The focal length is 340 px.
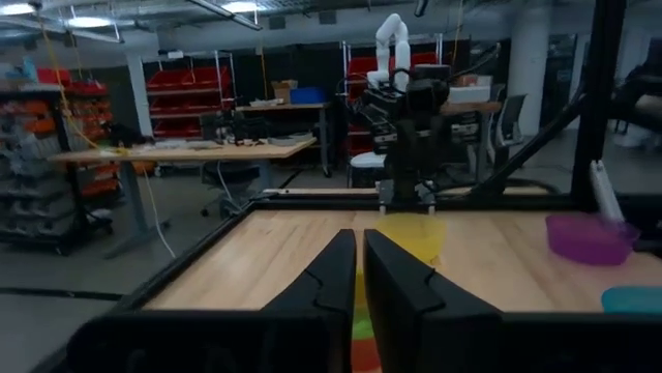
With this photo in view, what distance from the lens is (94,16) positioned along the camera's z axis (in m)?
4.802

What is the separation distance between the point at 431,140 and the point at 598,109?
34.9 centimetres

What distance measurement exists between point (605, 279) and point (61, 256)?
3.337m

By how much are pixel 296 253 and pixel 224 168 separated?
2.408 m

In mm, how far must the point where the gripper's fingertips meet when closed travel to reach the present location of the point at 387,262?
30

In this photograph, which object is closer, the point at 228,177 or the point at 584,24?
the point at 228,177

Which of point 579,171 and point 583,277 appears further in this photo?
point 579,171

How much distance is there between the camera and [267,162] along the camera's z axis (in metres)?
2.425

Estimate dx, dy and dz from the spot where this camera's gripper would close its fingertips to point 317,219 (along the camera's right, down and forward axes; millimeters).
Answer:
(-45, 45, 618)

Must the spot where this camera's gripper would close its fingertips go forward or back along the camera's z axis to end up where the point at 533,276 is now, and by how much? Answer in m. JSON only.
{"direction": "forward", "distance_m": 0.360}

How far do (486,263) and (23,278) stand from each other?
9.923 ft

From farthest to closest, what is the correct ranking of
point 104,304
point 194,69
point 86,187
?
point 194,69 > point 86,187 > point 104,304

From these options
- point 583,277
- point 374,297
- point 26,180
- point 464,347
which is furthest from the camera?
point 26,180

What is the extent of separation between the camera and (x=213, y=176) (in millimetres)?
2900

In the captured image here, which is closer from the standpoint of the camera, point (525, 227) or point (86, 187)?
point (525, 227)

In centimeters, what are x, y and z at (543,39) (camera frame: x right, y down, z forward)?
(292.9, -208.0, 461.1)

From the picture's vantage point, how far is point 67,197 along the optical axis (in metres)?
2.742

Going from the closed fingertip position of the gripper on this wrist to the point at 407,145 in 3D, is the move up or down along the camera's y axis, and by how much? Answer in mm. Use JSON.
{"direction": "up", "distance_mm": 98}

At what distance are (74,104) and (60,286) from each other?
5.935 ft

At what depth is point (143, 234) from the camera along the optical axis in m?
2.894

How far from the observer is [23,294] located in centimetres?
209.3

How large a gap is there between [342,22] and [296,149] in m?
3.366

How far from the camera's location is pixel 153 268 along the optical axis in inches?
93.20

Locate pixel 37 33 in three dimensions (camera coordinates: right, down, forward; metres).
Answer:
(-4.053, -2.135, 4.553)

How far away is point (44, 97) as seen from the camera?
2.502 metres

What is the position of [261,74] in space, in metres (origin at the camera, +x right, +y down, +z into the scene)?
(-1.050, -1.680, 4.871)

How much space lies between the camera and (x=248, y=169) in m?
2.929
